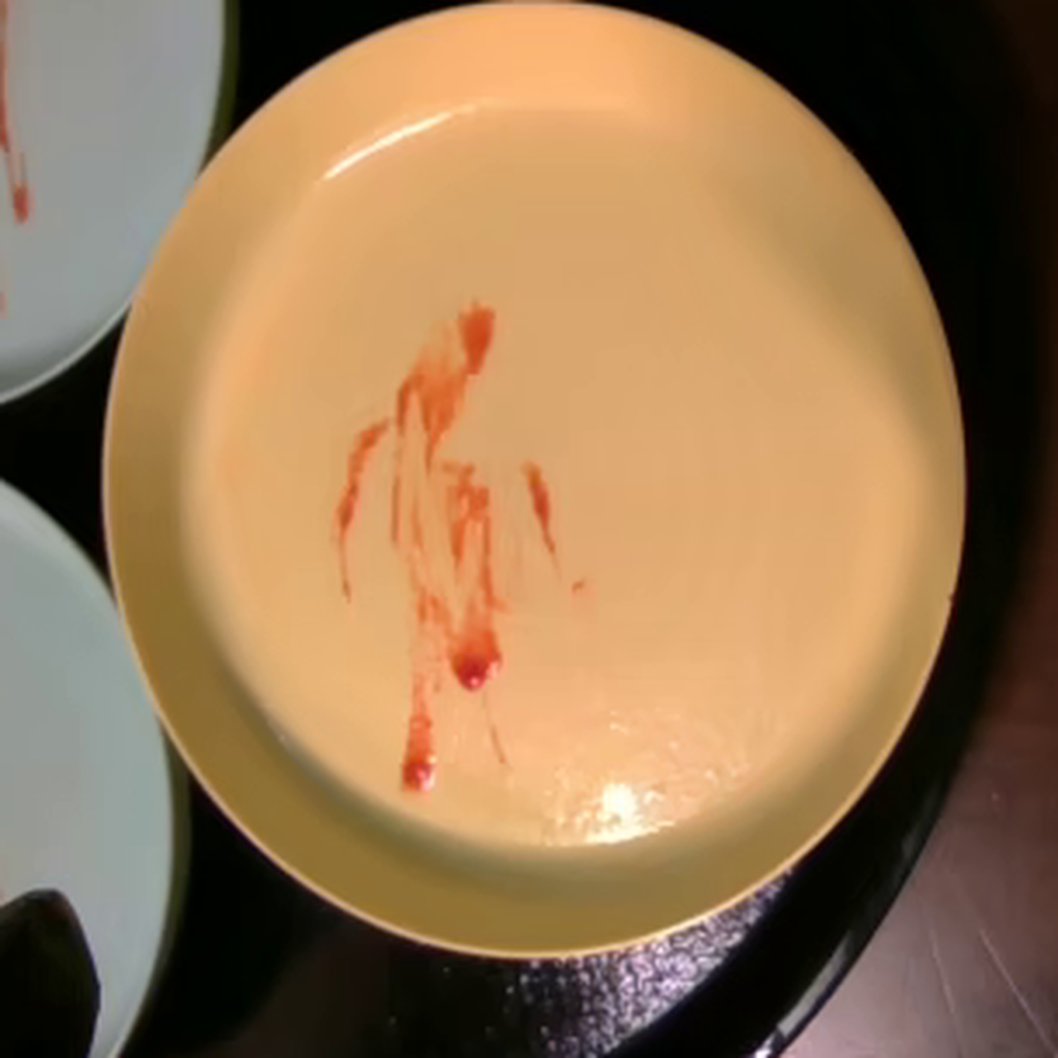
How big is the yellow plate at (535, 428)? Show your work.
Real size: about 18.0 cm
Edge pixels: (419, 19), (648, 934)
Apparent size = sqrt((648 - 419)^2 + (934 - 19)^2) = 943 px
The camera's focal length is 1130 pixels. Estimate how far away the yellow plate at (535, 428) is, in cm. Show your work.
Distance = focal length * real size / apparent size = 1130 * 18.0 / 943 = 21.6 cm
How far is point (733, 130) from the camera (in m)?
0.204
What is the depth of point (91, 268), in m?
0.261
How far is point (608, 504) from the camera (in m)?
0.224
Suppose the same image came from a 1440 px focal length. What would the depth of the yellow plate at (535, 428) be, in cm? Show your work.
Distance = focal length * real size / apparent size = 1440 * 18.0 / 943 = 27.5 cm
